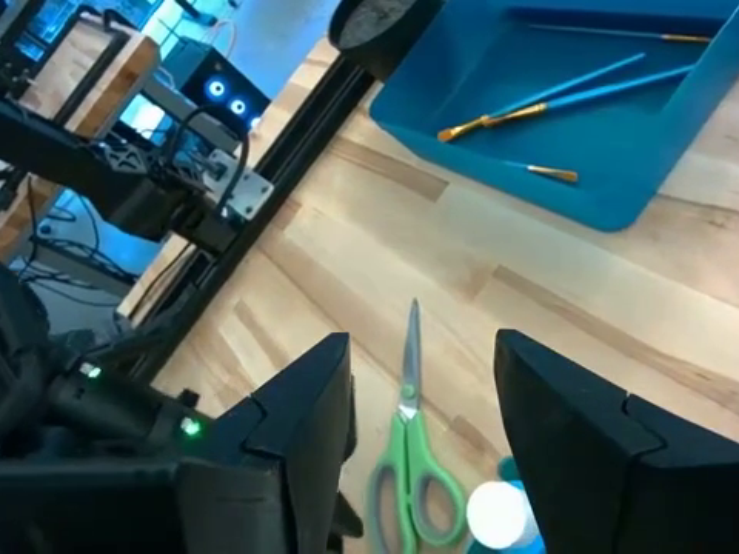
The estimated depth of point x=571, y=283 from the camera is 347 millimeters.
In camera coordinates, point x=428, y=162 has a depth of 485 millimeters.
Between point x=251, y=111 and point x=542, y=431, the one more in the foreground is point x=542, y=431.
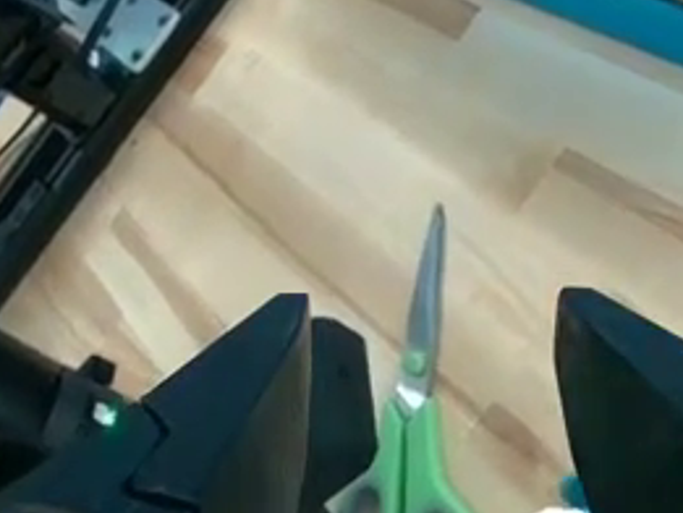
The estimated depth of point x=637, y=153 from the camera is 361 millimeters.
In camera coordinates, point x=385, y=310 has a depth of 411 millimeters.
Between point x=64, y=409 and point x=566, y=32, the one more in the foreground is point x=64, y=409.
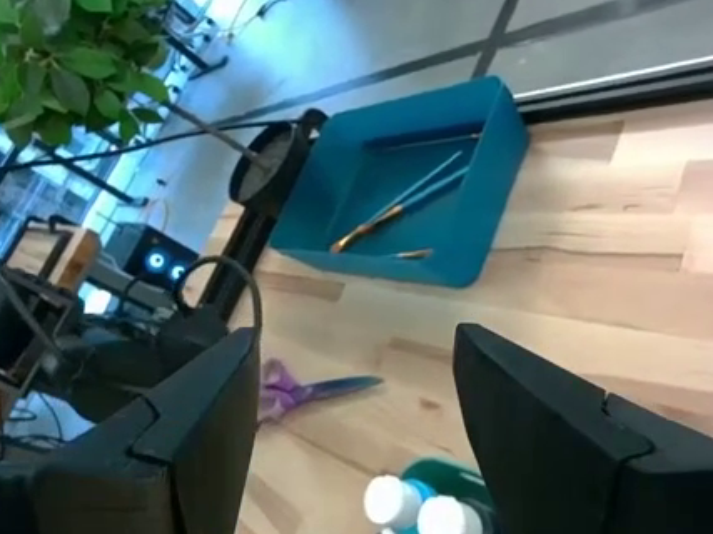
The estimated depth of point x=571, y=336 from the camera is 397 millimeters.
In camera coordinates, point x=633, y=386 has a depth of 353 millimeters.
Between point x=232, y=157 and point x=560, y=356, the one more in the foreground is point x=560, y=356.
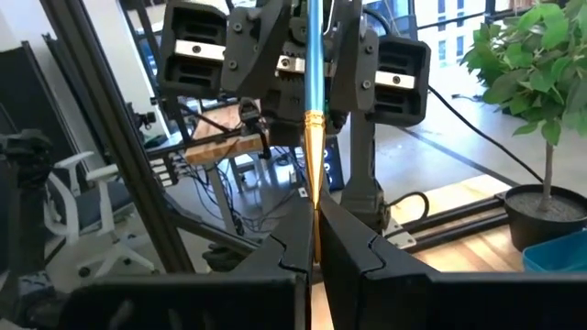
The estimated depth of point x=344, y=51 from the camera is 149 millimeters.
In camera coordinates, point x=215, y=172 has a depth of 1573 millimeters.
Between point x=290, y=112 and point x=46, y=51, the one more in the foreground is point x=290, y=112.
